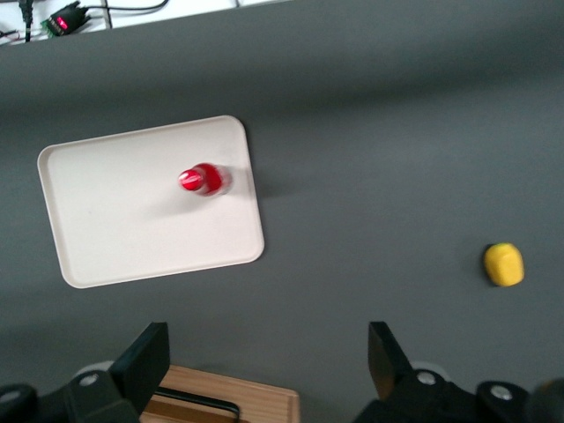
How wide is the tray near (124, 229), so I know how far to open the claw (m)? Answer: About 0.265 m
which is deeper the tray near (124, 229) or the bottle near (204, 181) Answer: The tray
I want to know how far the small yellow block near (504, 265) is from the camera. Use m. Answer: About 0.588 m
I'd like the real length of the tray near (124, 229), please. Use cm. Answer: About 37.9 cm
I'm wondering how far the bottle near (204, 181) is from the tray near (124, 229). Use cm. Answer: About 25.4 cm
